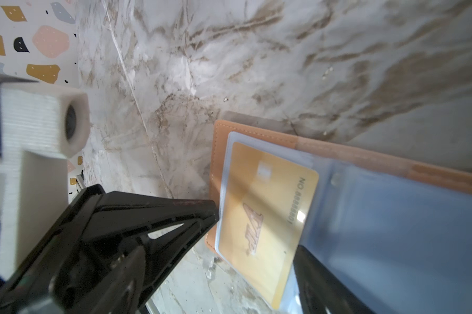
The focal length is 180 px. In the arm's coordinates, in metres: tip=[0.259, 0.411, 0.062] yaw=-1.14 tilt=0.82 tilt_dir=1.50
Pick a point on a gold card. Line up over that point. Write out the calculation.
Gold card: pixel (271, 186)
Where the gripper would land: (247, 234)
Offset right in the picture ≈ 0.016 m
Offset up in the picture ≈ 0.033 m
Picture right, in the arm's axes = (cos(yaw), sin(yaw)) = (cos(-1.14), sin(-1.14)) = (0.418, -0.909)
Picture up, in the arm's axes = (-sin(yaw), cos(yaw)) = (0.909, 0.418)
Move = offset right × picture right + offset up × picture up = 0.016 × (0.418, -0.909) + 0.033 × (0.909, 0.418) = (0.037, -0.001) m
Target = tip + move = (0.259, 0.411) + (0.037, -0.001) = (0.296, 0.410) m
Distance to move = √(0.037² + (-0.001)²) = 0.037 m
Lined up already (within 0.02 m)? 0.037 ≥ 0.02, so no
